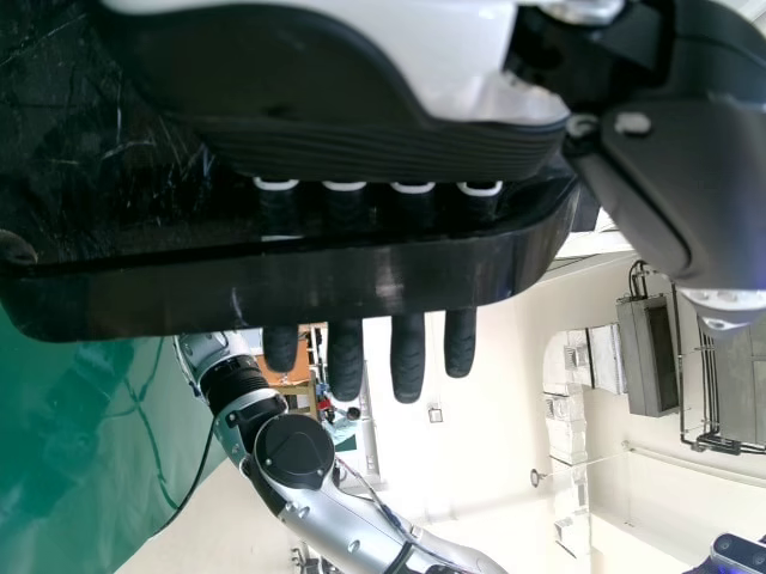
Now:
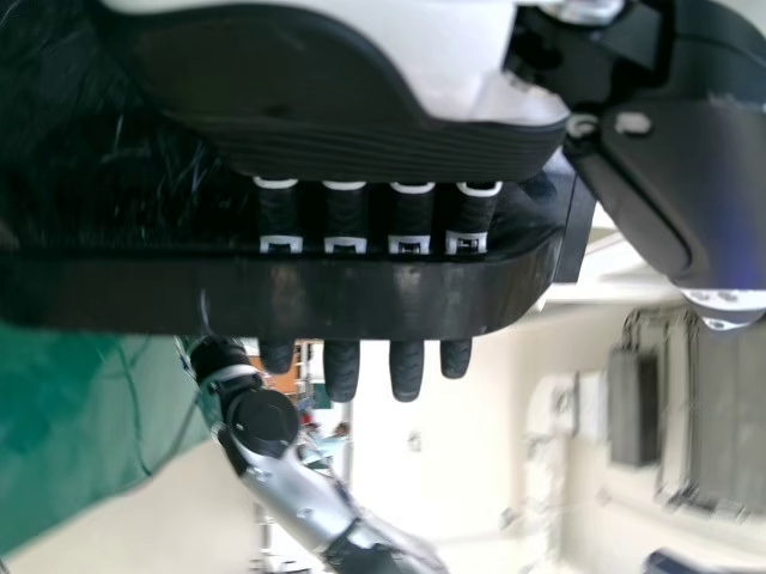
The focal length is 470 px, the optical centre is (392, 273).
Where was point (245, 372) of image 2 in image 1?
[264, 397]
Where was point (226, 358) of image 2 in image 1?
[242, 384]
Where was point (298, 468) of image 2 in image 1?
[337, 496]
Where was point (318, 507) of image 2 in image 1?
[367, 537]
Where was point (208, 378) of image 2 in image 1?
[225, 409]
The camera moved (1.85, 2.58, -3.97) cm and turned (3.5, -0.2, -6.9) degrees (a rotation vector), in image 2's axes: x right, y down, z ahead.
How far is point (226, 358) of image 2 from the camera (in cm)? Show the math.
Same point in image 1: (242, 384)
Lens distortion: too large to triangulate
Depth ≈ 41.2 cm
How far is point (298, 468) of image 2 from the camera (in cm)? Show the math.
Same point in image 1: (337, 496)
Lens distortion: too large to triangulate
Depth ≈ 36.1 cm
